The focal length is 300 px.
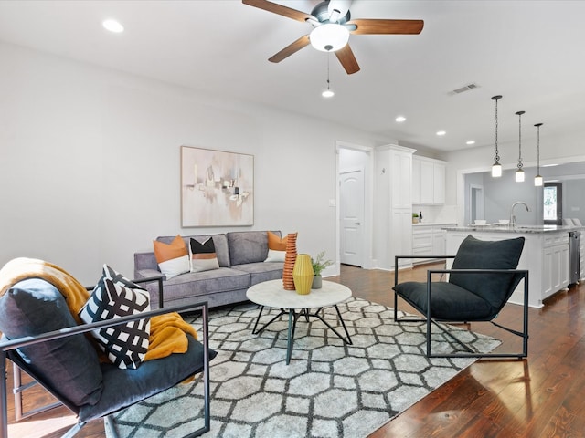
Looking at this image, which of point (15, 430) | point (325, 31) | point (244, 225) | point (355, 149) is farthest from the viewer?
point (355, 149)

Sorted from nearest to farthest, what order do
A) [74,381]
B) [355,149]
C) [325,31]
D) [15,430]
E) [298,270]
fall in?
[74,381], [15,430], [325,31], [298,270], [355,149]

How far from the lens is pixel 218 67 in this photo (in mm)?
3283

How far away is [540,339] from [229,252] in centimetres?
325

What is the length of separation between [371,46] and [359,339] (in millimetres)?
2666

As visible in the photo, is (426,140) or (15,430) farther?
(426,140)

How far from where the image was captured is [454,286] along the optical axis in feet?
8.52

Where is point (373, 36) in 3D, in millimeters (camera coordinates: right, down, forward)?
(711, -1610, 2643)

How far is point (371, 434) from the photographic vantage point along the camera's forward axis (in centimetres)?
147

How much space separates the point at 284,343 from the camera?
2490 mm

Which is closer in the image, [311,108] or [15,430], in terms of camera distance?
[15,430]

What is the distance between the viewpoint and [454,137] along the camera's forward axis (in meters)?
6.18

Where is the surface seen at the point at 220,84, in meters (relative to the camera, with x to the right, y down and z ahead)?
(-0.88, -1.66, 3.71)

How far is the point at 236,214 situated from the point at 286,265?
1.81 m

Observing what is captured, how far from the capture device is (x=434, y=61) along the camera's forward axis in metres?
3.12

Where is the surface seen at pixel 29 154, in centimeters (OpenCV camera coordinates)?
(-254, -62, 291)

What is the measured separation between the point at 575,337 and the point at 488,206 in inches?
304

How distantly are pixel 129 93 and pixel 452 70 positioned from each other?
364cm

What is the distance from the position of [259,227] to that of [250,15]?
2.70 meters

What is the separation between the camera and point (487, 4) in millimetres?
2246

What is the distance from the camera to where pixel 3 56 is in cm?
280

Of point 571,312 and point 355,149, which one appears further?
point 355,149

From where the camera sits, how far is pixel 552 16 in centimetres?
238
